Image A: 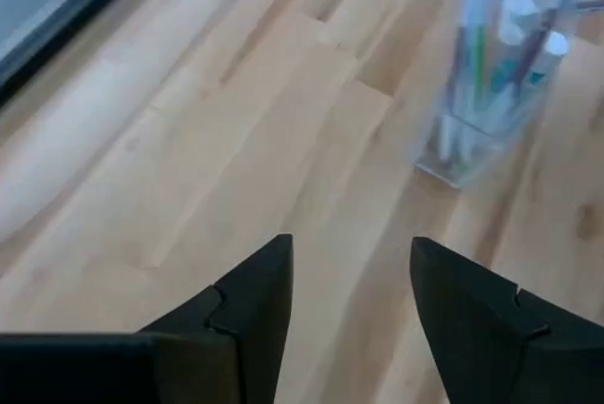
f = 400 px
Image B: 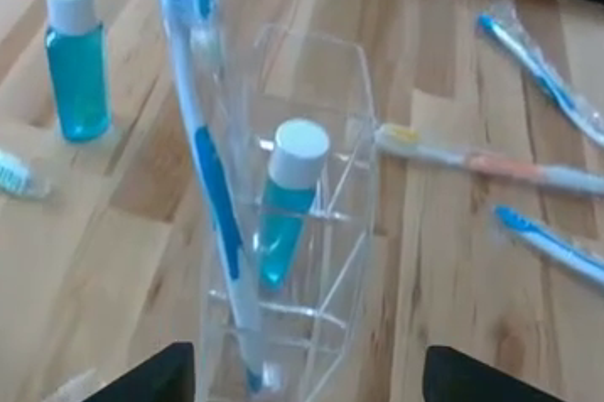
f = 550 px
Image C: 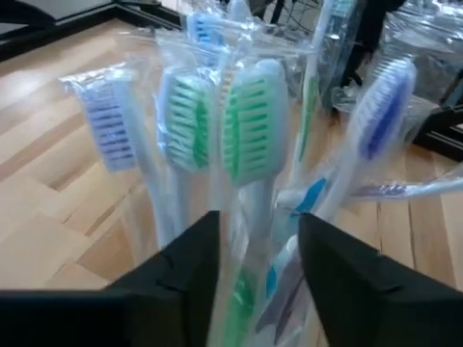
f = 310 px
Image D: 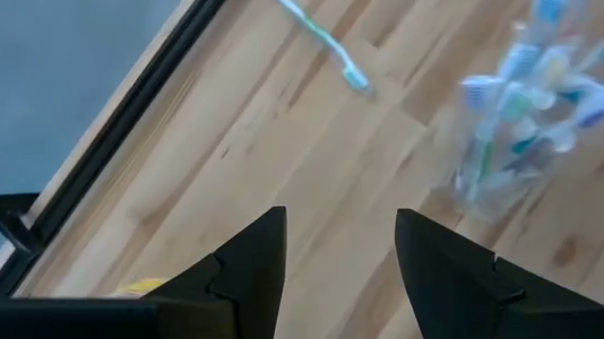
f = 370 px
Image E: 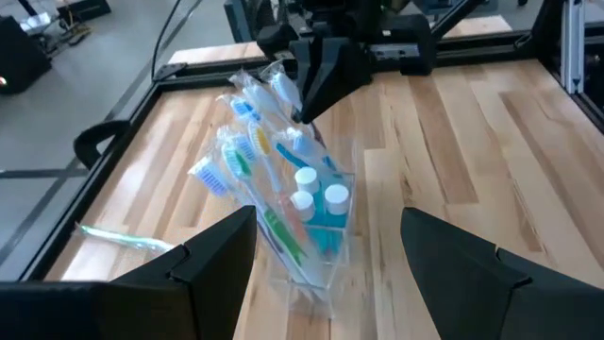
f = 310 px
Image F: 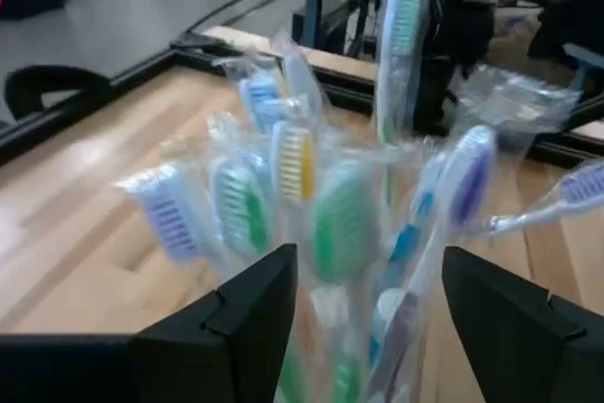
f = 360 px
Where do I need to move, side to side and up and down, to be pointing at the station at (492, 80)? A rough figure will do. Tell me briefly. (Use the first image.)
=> 11 centimeters to the right and 3 centimeters up to line up with the station at (492, 80).
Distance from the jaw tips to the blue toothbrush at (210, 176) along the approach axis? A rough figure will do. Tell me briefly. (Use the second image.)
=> That'd be 11 centimeters.
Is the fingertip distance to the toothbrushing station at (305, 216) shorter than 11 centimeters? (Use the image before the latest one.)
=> no
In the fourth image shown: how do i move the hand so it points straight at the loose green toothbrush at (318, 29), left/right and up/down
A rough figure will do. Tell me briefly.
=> Translate 0 centimeters to the left and 6 centimeters up.
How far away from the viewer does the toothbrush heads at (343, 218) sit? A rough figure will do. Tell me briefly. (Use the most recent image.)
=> It's 13 centimeters away.
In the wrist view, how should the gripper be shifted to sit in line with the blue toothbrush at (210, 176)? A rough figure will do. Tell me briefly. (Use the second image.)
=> 3 centimeters to the left and 2 centimeters up, then it's aligned.
